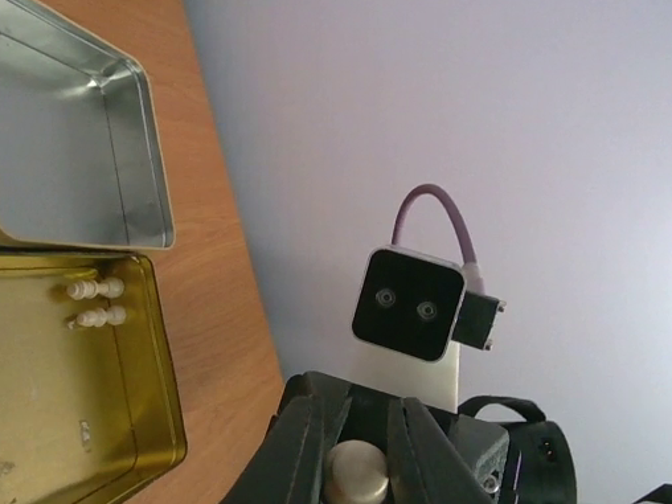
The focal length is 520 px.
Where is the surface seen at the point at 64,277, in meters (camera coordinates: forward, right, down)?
(0.405, -0.211, 0.019)

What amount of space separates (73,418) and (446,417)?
0.303 metres

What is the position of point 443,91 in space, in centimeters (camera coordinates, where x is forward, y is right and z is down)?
(70.7, 15.0, -22.2)

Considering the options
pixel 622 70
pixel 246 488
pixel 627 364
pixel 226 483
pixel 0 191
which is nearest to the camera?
pixel 246 488

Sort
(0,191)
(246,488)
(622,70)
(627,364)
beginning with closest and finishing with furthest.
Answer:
(246,488) → (0,191) → (622,70) → (627,364)

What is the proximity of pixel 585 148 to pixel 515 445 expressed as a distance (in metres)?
0.516

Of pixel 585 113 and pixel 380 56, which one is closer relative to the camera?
pixel 585 113

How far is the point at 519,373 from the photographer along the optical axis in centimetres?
72.8

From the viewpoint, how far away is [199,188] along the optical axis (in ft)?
2.097

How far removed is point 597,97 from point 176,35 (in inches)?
21.85

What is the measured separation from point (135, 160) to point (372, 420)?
377mm

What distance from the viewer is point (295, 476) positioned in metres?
0.063

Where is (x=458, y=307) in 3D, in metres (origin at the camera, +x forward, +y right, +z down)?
(0.213, 0.051, 0.023)

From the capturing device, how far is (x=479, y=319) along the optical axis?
0.717 ft

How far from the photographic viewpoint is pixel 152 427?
42.9cm

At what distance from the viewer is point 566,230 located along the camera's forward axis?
2.250 feet

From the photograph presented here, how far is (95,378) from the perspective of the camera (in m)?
0.412

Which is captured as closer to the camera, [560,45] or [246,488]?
[246,488]

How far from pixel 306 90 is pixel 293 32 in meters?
0.087

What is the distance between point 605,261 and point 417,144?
0.297 metres

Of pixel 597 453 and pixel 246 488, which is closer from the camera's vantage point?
pixel 246 488

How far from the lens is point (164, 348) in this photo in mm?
426

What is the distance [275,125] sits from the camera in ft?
2.528
